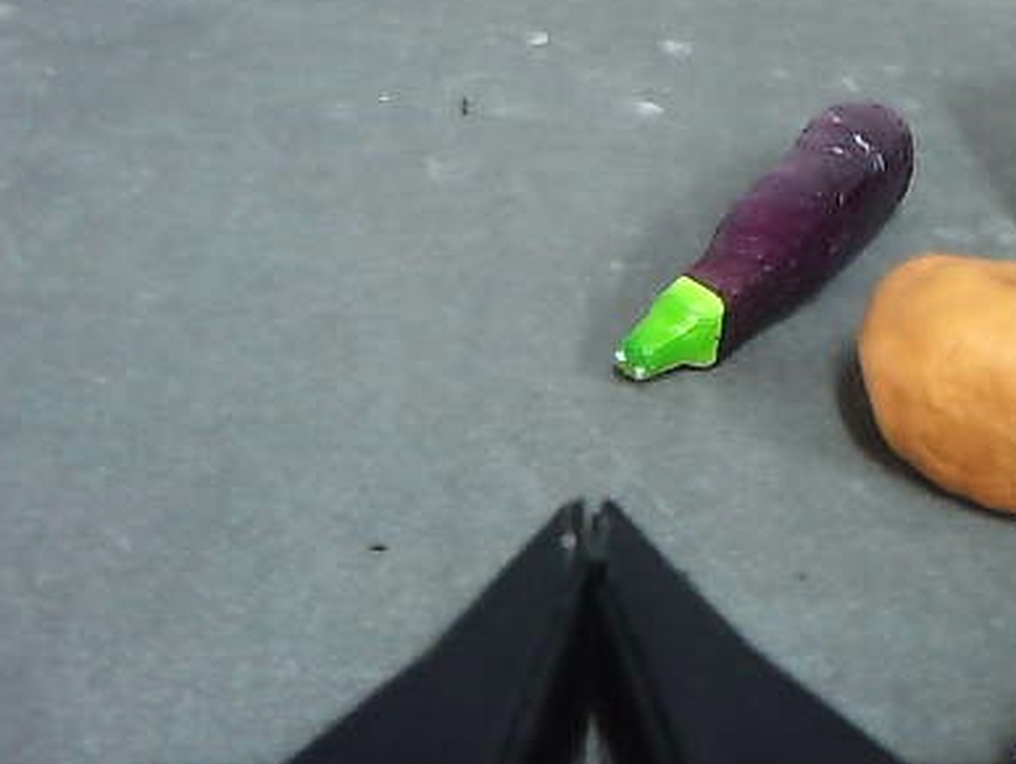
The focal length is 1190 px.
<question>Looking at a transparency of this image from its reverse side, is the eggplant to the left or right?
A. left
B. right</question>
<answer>A. left</answer>
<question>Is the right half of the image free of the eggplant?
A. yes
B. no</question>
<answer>B. no</answer>
